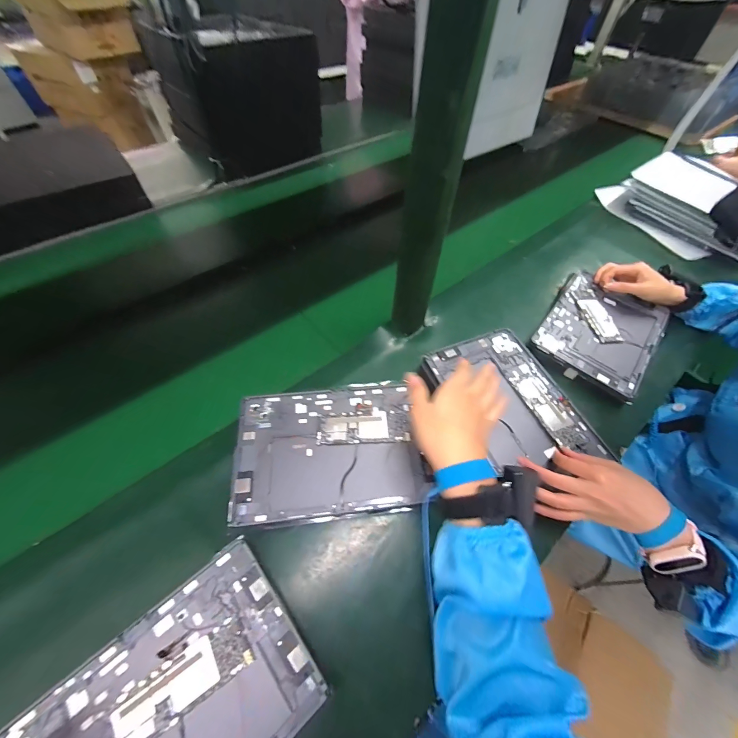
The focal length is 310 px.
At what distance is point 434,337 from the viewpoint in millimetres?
546

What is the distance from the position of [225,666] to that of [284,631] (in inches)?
2.22

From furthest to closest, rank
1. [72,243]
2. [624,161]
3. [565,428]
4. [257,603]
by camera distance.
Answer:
1. [624,161]
2. [72,243]
3. [565,428]
4. [257,603]

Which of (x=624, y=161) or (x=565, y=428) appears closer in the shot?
(x=565, y=428)

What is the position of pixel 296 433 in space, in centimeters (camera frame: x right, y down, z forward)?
(-9.6, 8.6, 42.0)

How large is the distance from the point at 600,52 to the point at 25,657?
244.2 cm

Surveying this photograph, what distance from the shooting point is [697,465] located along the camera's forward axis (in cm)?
45.2

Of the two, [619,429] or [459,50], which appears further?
[619,429]

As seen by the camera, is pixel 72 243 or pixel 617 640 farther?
pixel 72 243

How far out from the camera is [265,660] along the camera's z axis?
0.984 ft

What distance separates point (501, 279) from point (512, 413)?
313 millimetres

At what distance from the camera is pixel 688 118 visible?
2.489 feet

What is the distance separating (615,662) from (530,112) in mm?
1212

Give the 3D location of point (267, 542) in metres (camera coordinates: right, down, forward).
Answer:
(-0.115, 0.197, 0.356)

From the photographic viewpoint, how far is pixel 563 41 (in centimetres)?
132.5

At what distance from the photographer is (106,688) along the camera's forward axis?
0.285m

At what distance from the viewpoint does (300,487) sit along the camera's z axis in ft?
1.265

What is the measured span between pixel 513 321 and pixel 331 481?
1.423 feet

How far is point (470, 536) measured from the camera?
292 millimetres

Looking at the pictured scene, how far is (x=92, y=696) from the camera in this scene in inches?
11.10

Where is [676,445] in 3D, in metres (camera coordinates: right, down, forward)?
(0.508, 0.126, 0.520)

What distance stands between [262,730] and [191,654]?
9.1 centimetres

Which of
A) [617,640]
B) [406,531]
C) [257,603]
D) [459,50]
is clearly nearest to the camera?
[459,50]
